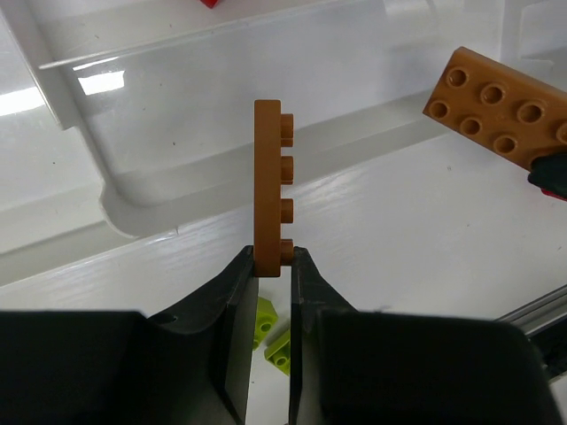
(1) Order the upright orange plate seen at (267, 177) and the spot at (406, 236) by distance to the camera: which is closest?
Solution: The upright orange plate seen at (267, 177) is nearer the lens.
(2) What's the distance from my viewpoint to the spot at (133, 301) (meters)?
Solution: The depth is 0.219 meters.
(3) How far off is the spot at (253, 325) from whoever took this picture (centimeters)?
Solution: It's roughly 12.7 centimeters from the lens.
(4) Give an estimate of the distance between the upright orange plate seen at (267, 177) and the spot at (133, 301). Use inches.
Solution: Estimated: 5.8 inches.
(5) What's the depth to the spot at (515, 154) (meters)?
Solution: Maybe 0.151 meters.
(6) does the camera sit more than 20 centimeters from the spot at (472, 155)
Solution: yes
